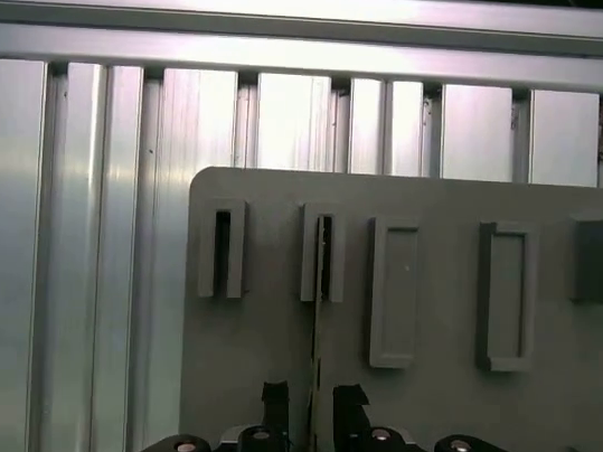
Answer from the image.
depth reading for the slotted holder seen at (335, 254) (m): 0.16
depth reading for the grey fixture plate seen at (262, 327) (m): 0.18
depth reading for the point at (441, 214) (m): 0.18
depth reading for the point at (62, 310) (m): 0.18
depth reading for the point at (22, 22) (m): 0.18
